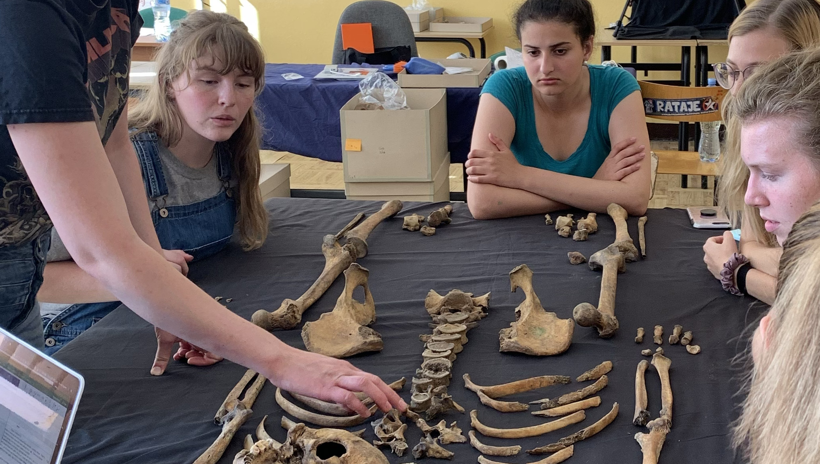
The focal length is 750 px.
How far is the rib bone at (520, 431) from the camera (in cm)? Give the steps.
Edge pixels: (470, 418), (584, 418)
Physical size ≈ 20.5 cm
Size in pixels = 584 - 470 = 114 px
Depth = focal length * physical size / size in pixels = 750 * 20.5 / 114 = 134.9 cm
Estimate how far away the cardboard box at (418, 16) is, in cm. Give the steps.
Edge pixels: (404, 11), (429, 11)
Physical size ≈ 22.7 cm
Size in pixels = 429 - 404 = 25 px
Depth = focal length * physical size / size in pixels = 750 * 22.7 / 25 = 681.0 cm
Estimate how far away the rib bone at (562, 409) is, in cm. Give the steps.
Edge pixels: (533, 414), (600, 398)
Physical size ≈ 13.0 cm
Size in pixels = sqrt((600 - 533)^2 + (414 - 398)^2) = 69 px
Depth = focal length * physical size / size in pixels = 750 * 13.0 / 69 = 141.3 cm
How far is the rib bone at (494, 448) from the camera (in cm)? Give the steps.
Edge pixels: (468, 435), (519, 451)
Physical size ≈ 9.1 cm
Size in pixels = sqrt((519 - 468)^2 + (451 - 435)^2) = 53 px
Depth = focal length * physical size / size in pixels = 750 * 9.1 / 53 = 128.8 cm
